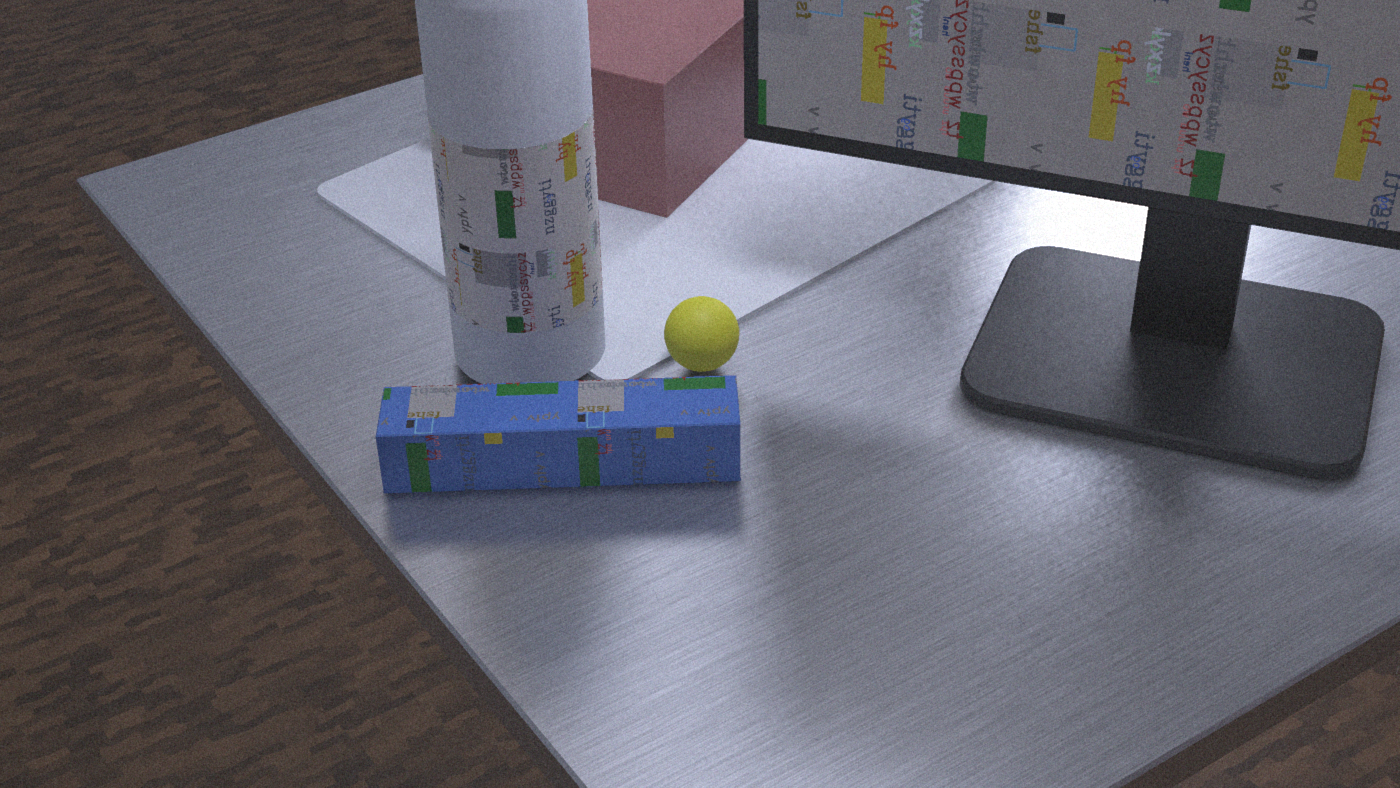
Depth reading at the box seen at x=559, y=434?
99.0 centimeters.
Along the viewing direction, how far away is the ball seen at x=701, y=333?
106.0 centimeters.
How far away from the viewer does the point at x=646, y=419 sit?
99.4 centimeters.
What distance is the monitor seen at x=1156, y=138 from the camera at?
101.6 centimeters.
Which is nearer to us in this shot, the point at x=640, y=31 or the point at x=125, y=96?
The point at x=640, y=31.
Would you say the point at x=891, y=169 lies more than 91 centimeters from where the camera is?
Yes.
